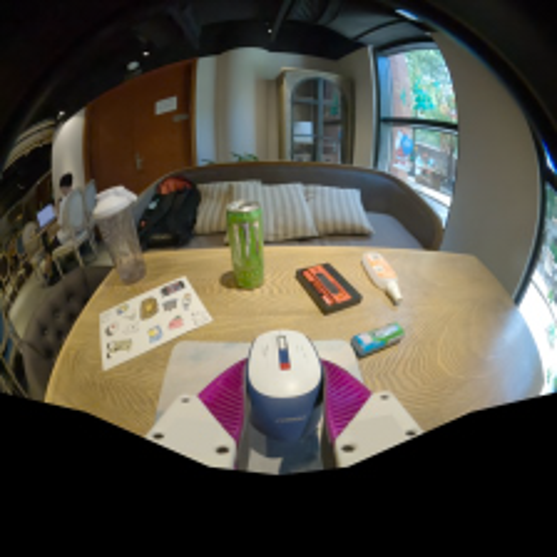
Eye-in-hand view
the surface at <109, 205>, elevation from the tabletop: 19.2 cm.
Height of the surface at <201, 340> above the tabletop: 0.0 cm.
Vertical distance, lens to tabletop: 25.9 cm.
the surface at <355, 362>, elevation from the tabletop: 0.0 cm.
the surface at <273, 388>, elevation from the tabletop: 14.4 cm.
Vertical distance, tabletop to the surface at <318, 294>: 1.5 cm.
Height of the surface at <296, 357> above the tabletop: 14.4 cm.
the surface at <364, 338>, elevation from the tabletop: 2.2 cm.
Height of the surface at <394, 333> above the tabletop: 2.0 cm.
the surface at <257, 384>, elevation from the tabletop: 14.4 cm.
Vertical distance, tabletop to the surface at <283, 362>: 14.4 cm.
